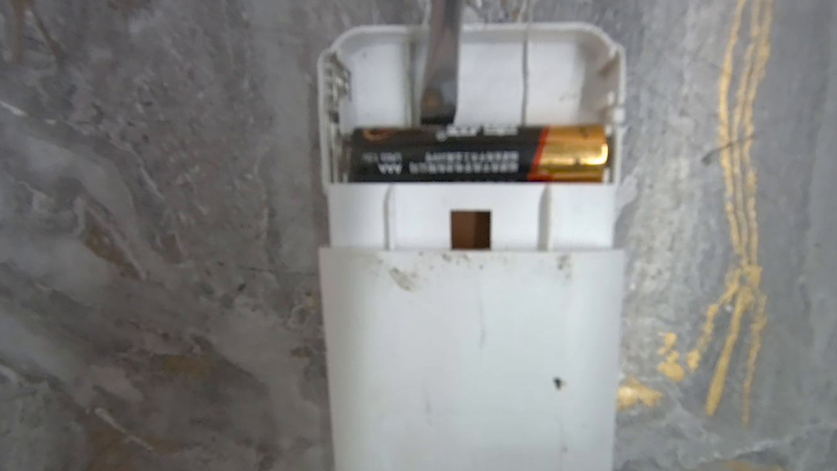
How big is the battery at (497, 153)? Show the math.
True span ≈ 4.4 cm
Opposite edges: (344, 153), (608, 153)
Span in pixels = 608 − 344 = 264 px
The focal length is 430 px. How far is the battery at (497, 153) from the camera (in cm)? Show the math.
Distance from the camera = focal length × true span ÷ span in pixels = 430 × 4.4 ÷ 264 = 7.2 cm
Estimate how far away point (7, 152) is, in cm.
8.5
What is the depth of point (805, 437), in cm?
9.4
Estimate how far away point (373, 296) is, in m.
0.071
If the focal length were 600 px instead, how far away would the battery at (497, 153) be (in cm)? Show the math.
Distance from the camera = focal length × true span ÷ span in pixels = 600 × 4.4 ÷ 264 = 10.0 cm
